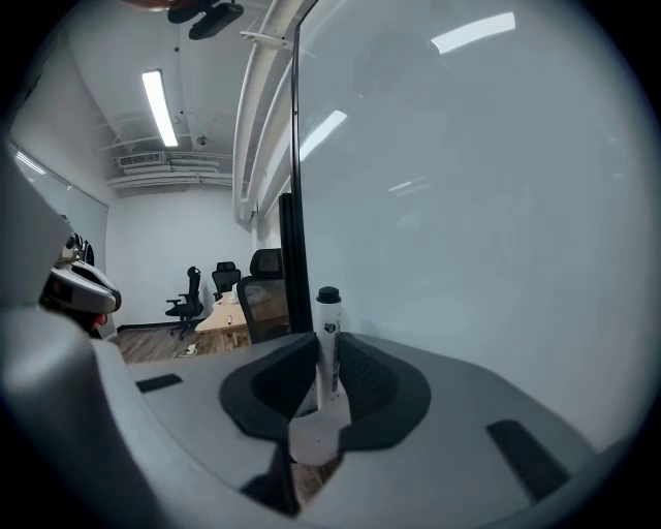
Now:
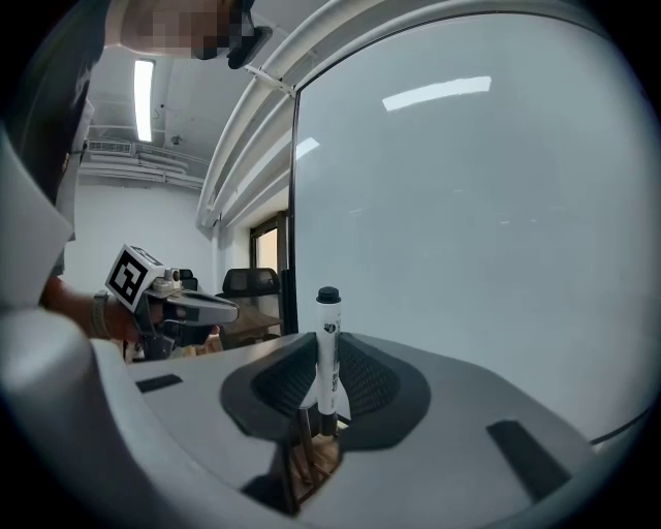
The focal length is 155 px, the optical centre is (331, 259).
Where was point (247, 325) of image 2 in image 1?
[277, 312]
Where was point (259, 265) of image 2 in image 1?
hidden
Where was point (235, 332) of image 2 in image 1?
[266, 318]
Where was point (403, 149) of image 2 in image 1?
out of view
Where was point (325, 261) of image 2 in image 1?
[352, 120]
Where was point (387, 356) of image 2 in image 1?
on the gripper
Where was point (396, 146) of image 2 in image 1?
out of view
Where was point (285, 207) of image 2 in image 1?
hidden
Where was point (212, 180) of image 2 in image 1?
[239, 167]
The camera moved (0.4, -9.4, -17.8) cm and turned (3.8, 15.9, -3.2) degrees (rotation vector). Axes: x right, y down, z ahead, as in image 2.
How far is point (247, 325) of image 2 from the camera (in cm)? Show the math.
Same point in image 1: (277, 312)
Lens distortion: too large to triangulate
Estimated depth ≈ 89.7 cm
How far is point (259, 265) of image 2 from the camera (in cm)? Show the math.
Same point in image 1: hidden, so can't triangulate
Estimated depth ≈ 215.8 cm
